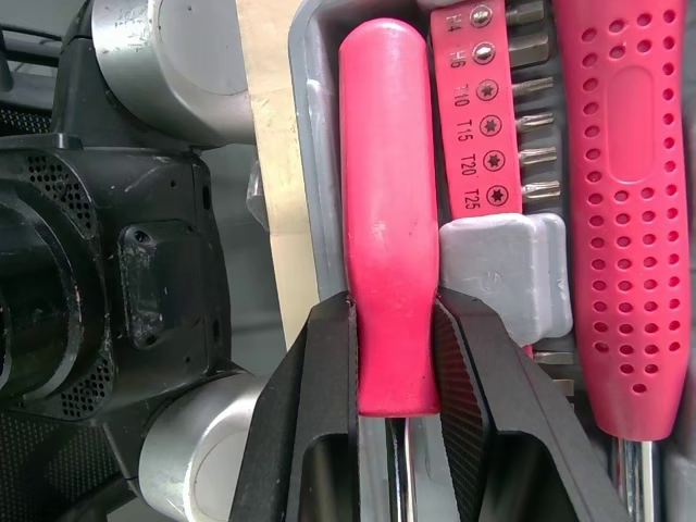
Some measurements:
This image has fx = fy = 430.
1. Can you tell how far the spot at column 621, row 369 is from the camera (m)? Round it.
0.10 m
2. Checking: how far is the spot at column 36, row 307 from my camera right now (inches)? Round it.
7 in
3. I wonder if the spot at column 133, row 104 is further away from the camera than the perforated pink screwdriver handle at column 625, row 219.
yes
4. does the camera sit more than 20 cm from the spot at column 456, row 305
no
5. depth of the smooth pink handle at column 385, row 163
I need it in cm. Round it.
9 cm
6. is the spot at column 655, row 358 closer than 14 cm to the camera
yes
